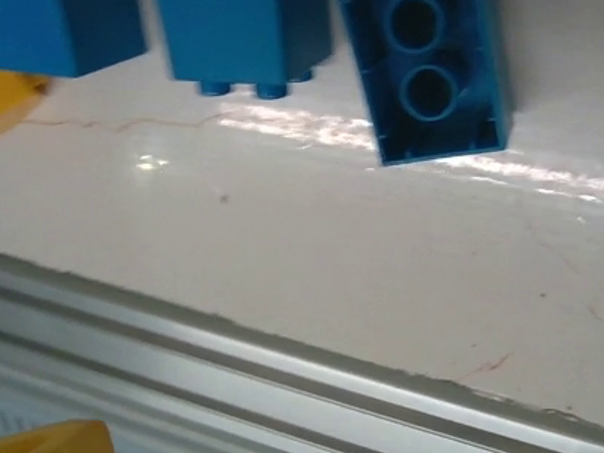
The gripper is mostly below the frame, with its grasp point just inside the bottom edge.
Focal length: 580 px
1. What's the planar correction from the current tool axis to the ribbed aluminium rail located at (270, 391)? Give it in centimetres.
left by 4.4, then down by 9.2
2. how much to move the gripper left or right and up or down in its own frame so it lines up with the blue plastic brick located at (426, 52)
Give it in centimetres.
right by 1.1, then up by 5.1
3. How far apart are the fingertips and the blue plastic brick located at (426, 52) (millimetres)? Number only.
89
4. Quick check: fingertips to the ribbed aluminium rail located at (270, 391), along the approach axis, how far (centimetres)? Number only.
12.0
